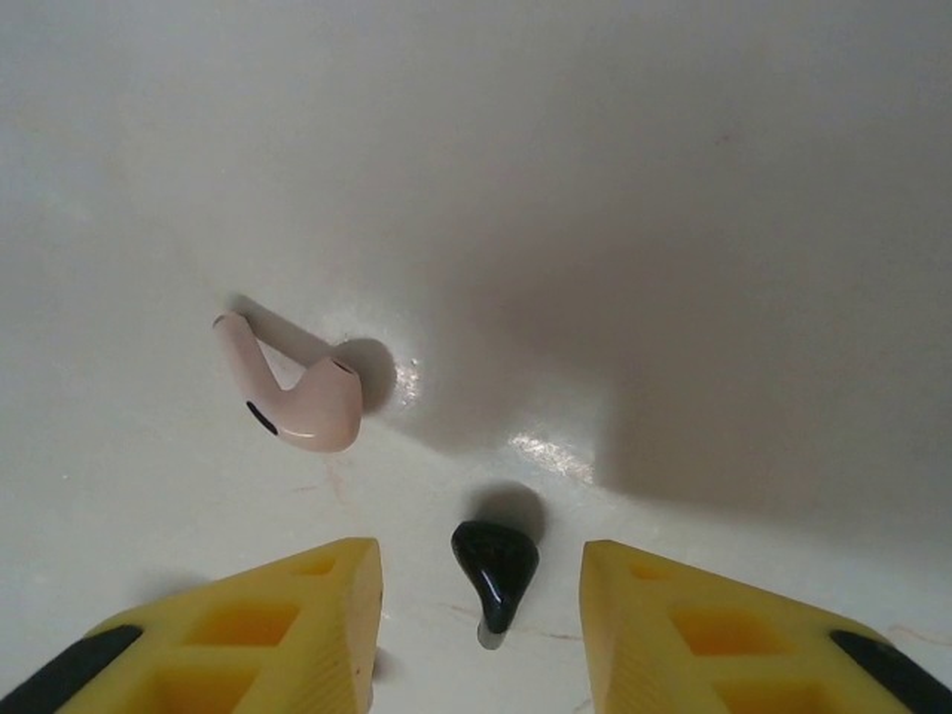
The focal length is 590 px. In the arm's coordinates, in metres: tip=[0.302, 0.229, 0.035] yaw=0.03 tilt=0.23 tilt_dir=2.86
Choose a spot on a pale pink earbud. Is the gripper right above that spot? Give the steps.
Pale pink earbud: at (298, 394)
Where the gripper would land: (502, 498)
Error right in the picture ≈ -0.034 m
Error up in the picture ≈ 0.023 m
Picture right, in the arm's axes = (cos(yaw), sin(yaw)) = (cos(0.03), sin(0.03)) = (1.000, 0.030)
Picture up, in the arm's axes = (-sin(yaw), cos(yaw)) = (-0.030, 1.000)
Move = error right × picture right + error up × picture up = -0.034 × (1.000, 0.030) + 0.023 × (-0.030, 1.000) = (-0.035, 0.022) m
Goal = tip + move = (0.302, 0.229) + (-0.035, 0.022) = (0.267, 0.251) m
Length of the move = √((-0.035)² + 0.022²) = 0.041 m
Lined up (within 0.02 m)? 0.041 ≥ 0.02, so no
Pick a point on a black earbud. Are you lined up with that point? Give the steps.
Black earbud: at (494, 573)
Where the gripper would land: (502, 498)
Error right in the picture ≈ 0.000 m
Error up in the picture ≈ -0.009 m
Picture right, in the arm's axes = (cos(yaw), sin(yaw)) = (cos(0.03), sin(0.03)) = (1.000, 0.030)
Picture up, in the arm's axes = (-sin(yaw), cos(yaw)) = (-0.030, 1.000)
Move = error right × picture right + error up × picture up = 0.000 × (1.000, 0.030) + (-0.009) × (-0.030, 1.000) = (0.000, -0.009) m
Goal = tip + move = (0.302, 0.229) + (0.000, -0.009) = (0.302, 0.220) m
Length of the move = √(0.000² + (-0.009)²) = 0.009 m
Lined up (within 0.02 m)? 0.009 < 0.02, so yes
